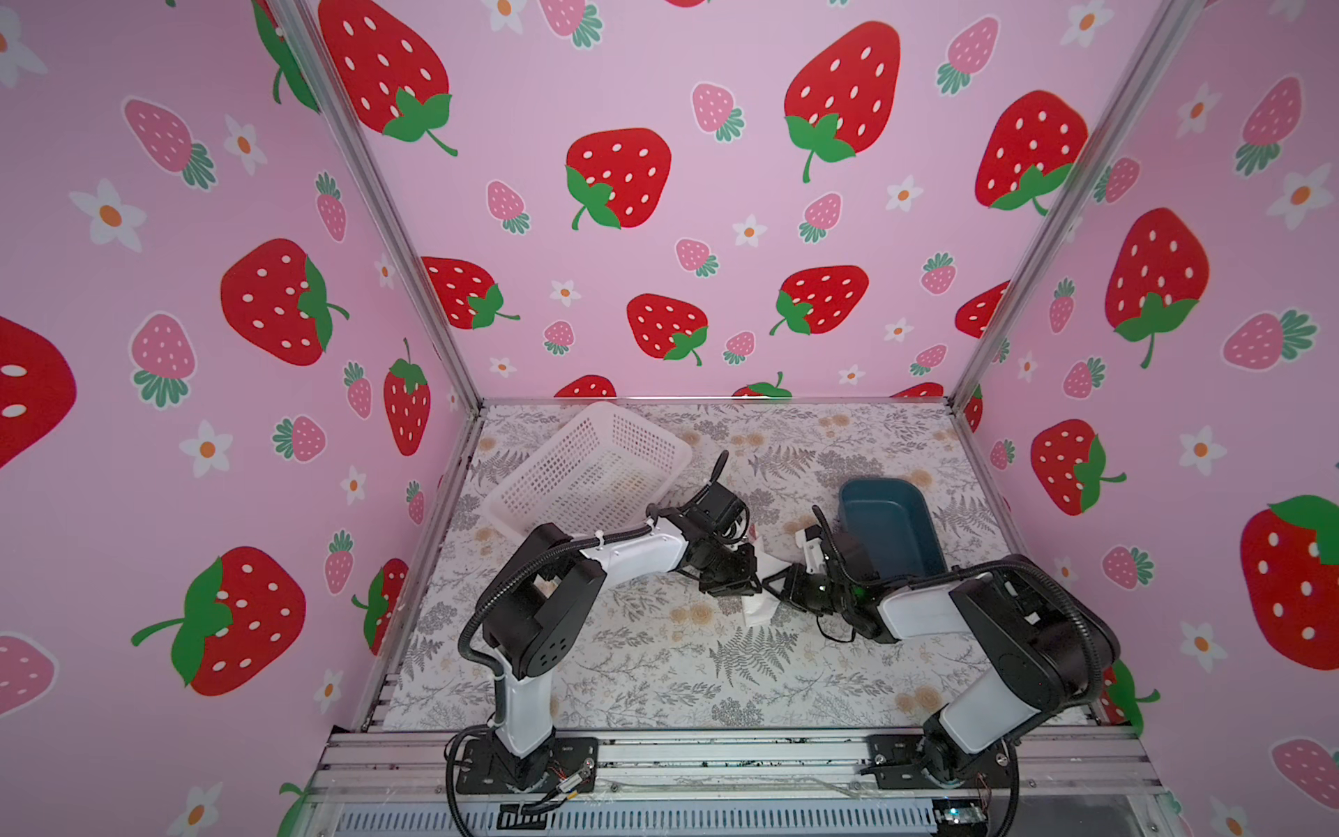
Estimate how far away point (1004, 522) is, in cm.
108.4
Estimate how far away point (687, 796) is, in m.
0.732
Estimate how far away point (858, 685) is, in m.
0.832
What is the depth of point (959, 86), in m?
0.787
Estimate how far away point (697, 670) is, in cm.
84.6
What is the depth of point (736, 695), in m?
0.821
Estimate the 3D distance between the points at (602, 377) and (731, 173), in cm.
55.3
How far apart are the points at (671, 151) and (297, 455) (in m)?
0.745
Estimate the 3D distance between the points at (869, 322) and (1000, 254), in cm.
26.6
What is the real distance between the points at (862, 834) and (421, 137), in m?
1.254
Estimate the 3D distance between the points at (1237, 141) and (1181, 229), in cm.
10.9
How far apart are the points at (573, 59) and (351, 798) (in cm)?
112.6
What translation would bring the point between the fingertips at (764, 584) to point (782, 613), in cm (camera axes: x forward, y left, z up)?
-3.0, -2.7, -4.4
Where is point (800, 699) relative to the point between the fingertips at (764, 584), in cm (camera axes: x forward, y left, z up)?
-11.6, -4.1, -15.5
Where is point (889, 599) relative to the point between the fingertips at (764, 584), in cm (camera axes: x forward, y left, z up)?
-25.6, -12.9, 4.7
